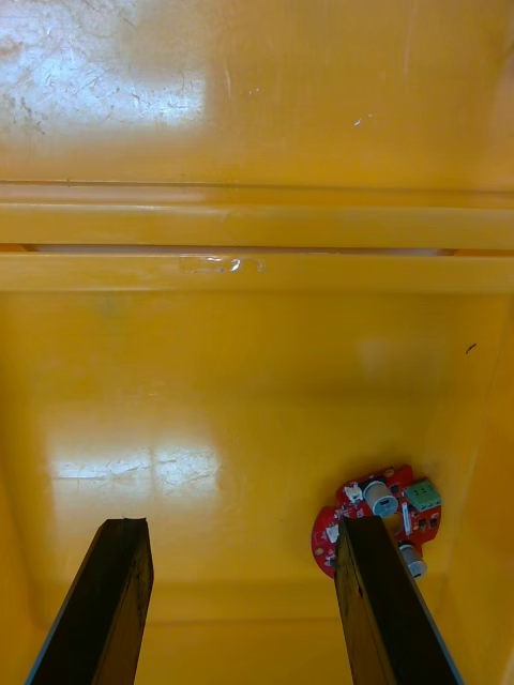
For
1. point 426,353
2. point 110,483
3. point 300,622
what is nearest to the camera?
point 426,353

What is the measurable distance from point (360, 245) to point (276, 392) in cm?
11.5

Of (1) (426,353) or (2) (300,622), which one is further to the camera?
(2) (300,622)

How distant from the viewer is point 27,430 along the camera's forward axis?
250 millimetres

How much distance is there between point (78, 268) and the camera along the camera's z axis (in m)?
0.156

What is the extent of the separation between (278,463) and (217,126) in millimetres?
194

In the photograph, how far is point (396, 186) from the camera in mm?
209

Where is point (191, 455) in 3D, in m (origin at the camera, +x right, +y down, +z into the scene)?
(-0.034, 0.076, 0.259)

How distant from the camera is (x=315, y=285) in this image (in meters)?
0.161

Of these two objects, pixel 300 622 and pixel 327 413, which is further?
pixel 300 622

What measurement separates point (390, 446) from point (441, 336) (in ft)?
0.250

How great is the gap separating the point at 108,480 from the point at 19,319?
0.112 m

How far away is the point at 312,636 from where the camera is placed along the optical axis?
30.7 cm

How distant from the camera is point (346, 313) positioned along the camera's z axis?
0.758ft

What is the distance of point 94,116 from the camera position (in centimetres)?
19.4

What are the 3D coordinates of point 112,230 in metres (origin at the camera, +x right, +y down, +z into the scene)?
(-0.048, -0.037, 0.151)

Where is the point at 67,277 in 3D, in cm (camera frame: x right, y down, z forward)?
(-6.7, -2.0, 15.7)

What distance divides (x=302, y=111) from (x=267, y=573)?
29.1 centimetres

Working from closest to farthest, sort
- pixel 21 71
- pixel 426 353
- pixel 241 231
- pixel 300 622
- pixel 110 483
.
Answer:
pixel 241 231 < pixel 21 71 < pixel 426 353 < pixel 110 483 < pixel 300 622

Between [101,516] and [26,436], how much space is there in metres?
0.073

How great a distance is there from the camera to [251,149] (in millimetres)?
201

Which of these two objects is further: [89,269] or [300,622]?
[300,622]

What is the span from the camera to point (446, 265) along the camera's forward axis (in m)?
0.159
